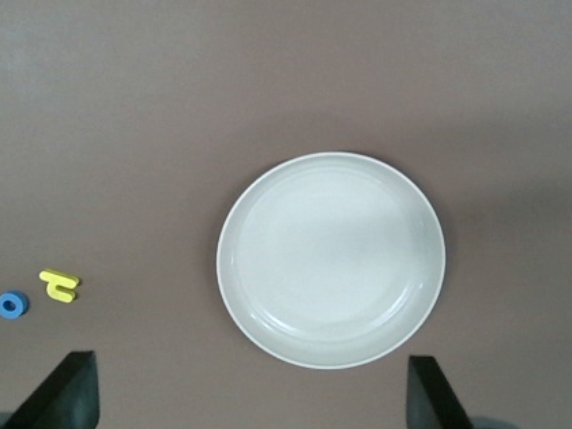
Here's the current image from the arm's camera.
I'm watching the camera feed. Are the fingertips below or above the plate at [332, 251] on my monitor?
below

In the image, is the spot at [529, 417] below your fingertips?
yes

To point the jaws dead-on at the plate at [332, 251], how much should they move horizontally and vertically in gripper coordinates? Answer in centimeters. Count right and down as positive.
+5.0, +4.4

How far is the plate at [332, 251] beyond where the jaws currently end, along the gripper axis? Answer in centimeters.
30.6

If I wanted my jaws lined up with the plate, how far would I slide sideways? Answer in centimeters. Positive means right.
+5.0

